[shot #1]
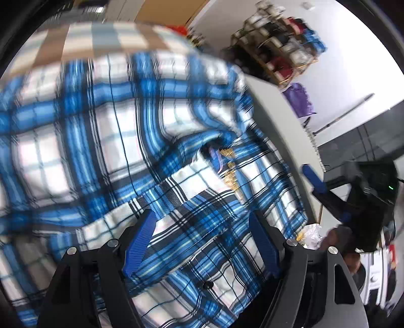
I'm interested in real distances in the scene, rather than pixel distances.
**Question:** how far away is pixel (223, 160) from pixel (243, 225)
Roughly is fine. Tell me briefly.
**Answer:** 9 cm or so.

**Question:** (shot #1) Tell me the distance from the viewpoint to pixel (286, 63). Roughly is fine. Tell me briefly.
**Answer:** About 84 cm.

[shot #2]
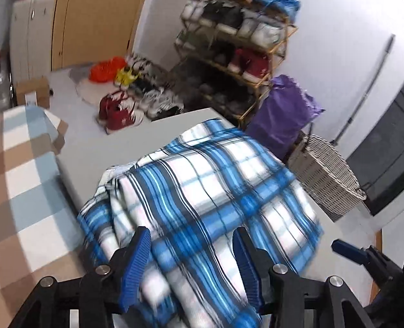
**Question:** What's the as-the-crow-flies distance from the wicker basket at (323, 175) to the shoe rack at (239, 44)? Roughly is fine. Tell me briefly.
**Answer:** Around 81 cm, point to point.

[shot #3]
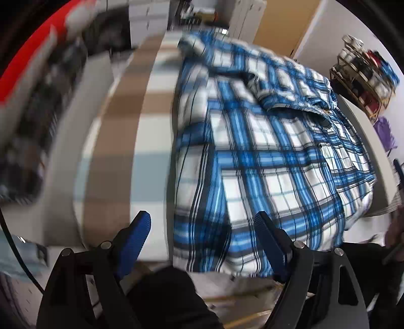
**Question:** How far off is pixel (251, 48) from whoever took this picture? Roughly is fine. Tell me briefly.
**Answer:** Roughly 27 cm.

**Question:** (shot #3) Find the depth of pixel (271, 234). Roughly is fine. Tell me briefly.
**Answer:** 8 cm.

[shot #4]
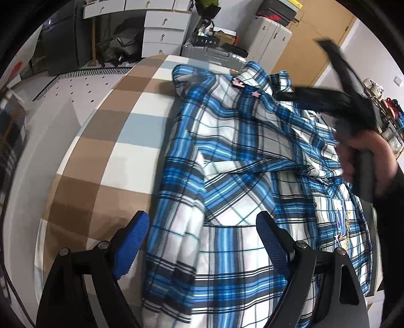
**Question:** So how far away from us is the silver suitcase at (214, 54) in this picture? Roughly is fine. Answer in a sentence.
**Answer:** That's 87 cm.

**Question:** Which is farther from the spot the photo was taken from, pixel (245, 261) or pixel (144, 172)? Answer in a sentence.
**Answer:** Pixel (144, 172) is deeper.

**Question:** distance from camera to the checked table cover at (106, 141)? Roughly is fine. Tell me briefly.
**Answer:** 17 cm.

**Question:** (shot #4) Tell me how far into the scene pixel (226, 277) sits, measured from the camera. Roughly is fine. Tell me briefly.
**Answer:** Around 13 cm.

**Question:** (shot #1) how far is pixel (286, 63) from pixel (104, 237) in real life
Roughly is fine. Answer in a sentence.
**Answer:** The distance is about 134 cm.

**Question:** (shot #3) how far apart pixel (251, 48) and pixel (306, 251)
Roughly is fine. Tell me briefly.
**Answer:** 41 cm

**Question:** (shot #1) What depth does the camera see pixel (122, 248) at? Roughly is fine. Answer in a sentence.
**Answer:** Its depth is about 7 cm.

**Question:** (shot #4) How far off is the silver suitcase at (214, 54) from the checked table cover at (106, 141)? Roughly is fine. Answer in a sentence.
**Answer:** I get 108 cm.

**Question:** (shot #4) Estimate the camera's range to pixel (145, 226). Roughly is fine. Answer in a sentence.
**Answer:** That's 10 cm.

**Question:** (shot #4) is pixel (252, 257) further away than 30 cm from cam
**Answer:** No.

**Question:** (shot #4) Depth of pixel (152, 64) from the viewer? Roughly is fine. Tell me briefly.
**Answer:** 31 cm.

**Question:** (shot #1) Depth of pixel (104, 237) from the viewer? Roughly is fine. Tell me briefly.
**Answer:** 9 cm from the camera.

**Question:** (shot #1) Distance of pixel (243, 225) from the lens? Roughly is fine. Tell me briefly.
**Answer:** 18 cm or so.

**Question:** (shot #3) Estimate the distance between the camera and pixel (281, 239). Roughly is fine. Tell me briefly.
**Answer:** Roughly 7 cm from the viewpoint.

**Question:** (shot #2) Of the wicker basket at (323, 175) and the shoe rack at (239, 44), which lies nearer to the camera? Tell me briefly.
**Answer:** The wicker basket, by the look of it.

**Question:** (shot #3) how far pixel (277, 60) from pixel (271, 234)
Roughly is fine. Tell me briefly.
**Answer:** ~39 cm

